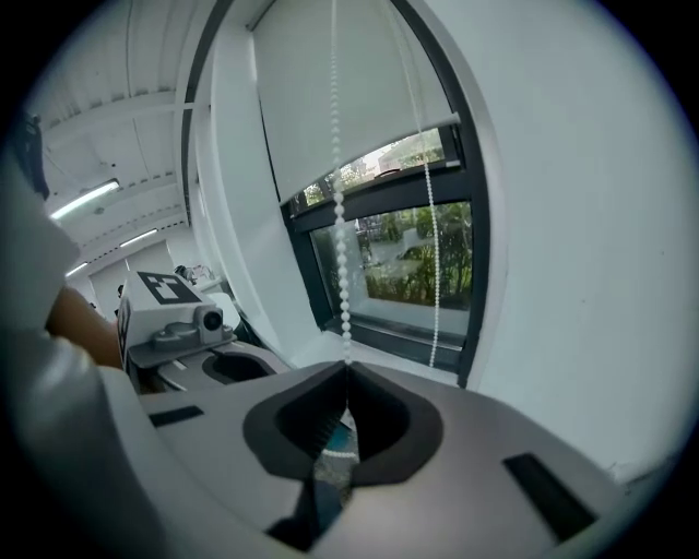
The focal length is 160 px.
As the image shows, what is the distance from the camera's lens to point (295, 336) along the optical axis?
0.814 metres

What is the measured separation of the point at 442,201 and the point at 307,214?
530mm

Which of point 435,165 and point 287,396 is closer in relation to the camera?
point 287,396

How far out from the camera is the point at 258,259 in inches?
25.55

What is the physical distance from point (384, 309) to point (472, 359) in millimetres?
502

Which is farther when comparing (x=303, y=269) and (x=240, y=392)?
(x=303, y=269)

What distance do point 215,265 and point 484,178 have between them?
9.900 ft

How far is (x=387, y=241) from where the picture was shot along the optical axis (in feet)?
2.354

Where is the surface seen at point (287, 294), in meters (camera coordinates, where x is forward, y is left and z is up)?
(0.770, 0.314, -0.064)

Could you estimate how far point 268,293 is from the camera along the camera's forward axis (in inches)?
27.32

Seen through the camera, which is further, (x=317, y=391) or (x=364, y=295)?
(x=364, y=295)

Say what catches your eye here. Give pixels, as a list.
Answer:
- beads (340, 251)

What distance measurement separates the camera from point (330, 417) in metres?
0.083

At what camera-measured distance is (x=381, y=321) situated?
866 mm

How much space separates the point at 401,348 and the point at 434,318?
20.8 centimetres

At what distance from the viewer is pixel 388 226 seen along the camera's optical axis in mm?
682

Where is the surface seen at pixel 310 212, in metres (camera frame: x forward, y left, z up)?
(0.653, 0.174, 0.292)

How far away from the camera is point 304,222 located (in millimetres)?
704
